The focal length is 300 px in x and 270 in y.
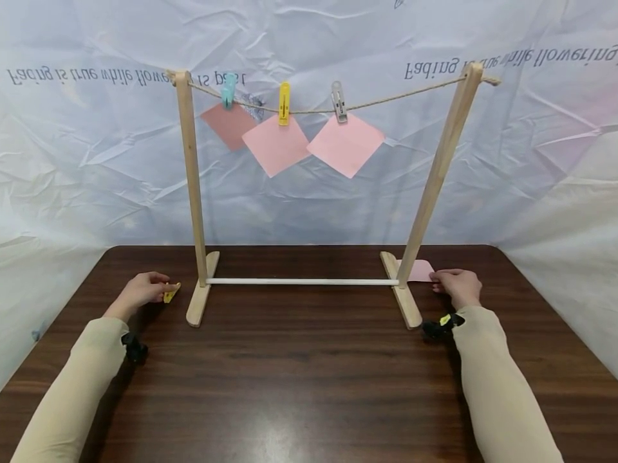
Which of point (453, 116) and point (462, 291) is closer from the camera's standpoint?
point (453, 116)

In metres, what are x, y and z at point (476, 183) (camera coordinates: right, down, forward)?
(0.343, -0.110, 0.656)

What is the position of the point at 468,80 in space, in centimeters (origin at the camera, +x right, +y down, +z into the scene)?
(18.6, -19.8, 37.2)

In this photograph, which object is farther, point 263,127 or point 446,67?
point 446,67

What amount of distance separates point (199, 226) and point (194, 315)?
0.203m

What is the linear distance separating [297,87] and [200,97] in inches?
6.01

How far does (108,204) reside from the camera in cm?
61.8

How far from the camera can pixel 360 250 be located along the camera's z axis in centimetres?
78.0

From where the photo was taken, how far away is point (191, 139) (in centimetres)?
41.5

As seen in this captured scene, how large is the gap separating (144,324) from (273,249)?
344 millimetres

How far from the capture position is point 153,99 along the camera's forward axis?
17.96 inches

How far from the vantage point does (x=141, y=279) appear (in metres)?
0.549

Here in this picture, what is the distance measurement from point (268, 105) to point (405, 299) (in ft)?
1.571

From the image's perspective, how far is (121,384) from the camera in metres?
0.466

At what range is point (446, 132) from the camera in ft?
1.373

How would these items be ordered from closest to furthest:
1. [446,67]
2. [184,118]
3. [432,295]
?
[184,118] → [446,67] → [432,295]

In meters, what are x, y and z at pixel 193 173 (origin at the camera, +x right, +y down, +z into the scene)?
(-0.181, -0.101, 0.448)

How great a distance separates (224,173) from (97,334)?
364mm

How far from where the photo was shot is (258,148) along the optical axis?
1.343 ft

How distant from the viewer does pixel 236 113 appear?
40.6cm

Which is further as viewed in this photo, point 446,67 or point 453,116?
point 446,67

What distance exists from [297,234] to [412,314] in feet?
1.016

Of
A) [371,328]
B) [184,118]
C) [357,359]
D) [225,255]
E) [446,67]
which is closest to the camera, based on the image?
[184,118]
